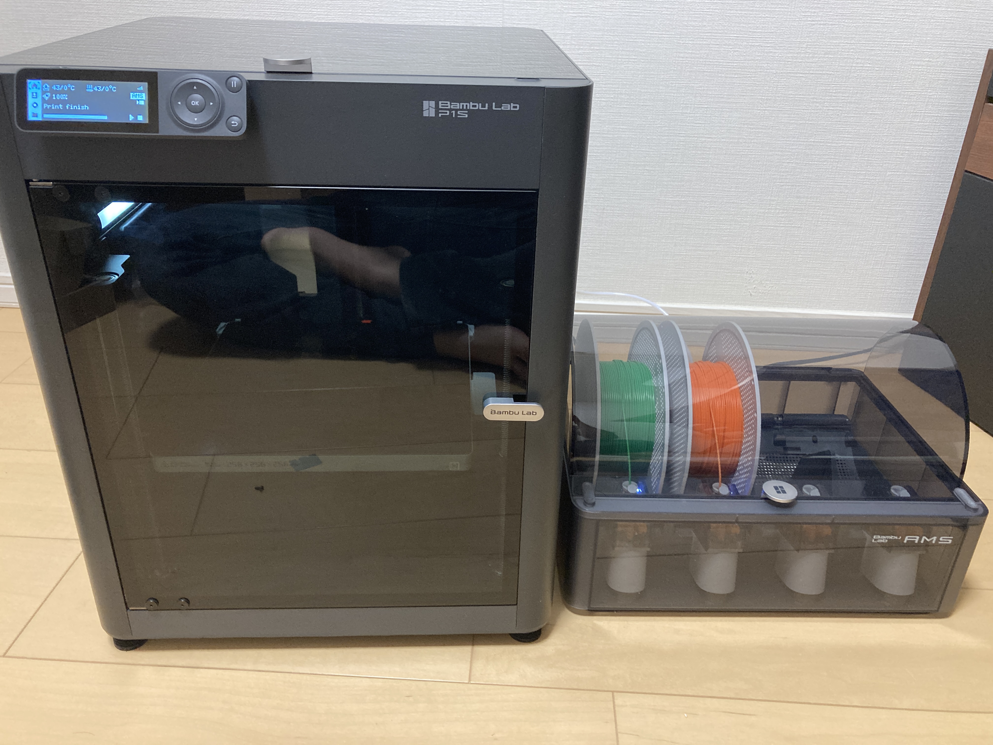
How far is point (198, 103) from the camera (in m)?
0.473
